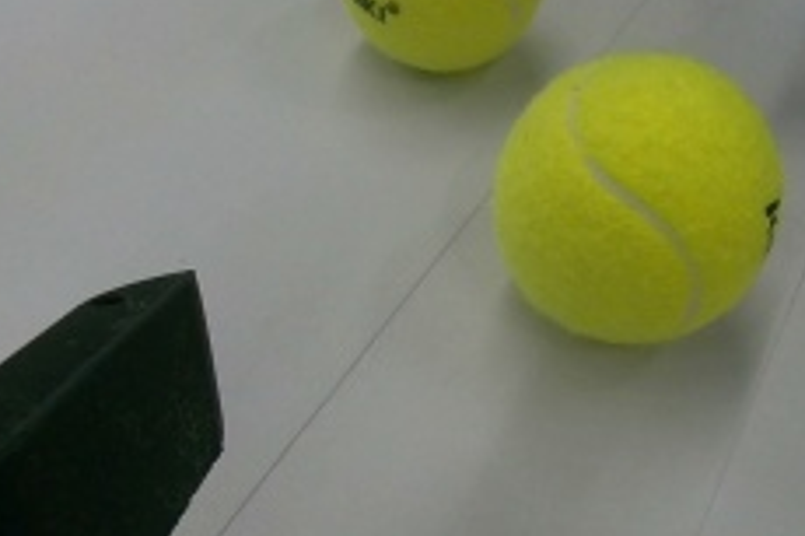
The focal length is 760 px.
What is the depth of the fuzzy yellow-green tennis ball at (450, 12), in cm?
23.4
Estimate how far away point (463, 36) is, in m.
0.226
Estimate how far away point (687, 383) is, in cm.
19.3
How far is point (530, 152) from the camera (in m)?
0.163
